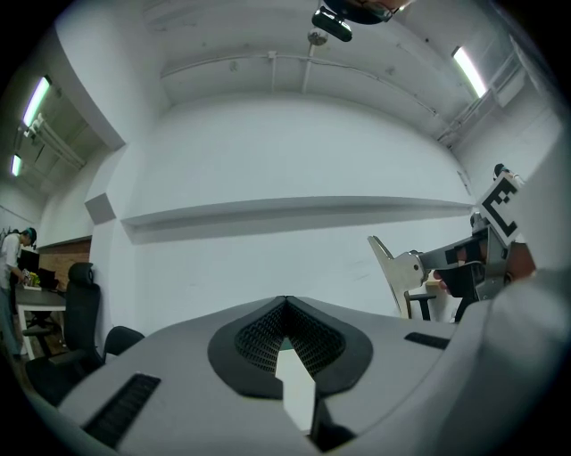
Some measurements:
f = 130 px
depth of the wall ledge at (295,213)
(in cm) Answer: Approx. 93 centimeters
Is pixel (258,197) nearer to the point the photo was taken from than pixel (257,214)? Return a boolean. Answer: True
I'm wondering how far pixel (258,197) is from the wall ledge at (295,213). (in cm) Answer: Approx. 30 centimeters
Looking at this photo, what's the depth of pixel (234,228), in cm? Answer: Approx. 85 centimeters
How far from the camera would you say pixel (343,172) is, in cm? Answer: Approx. 85 centimeters
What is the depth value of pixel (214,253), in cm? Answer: Approx. 79 centimeters
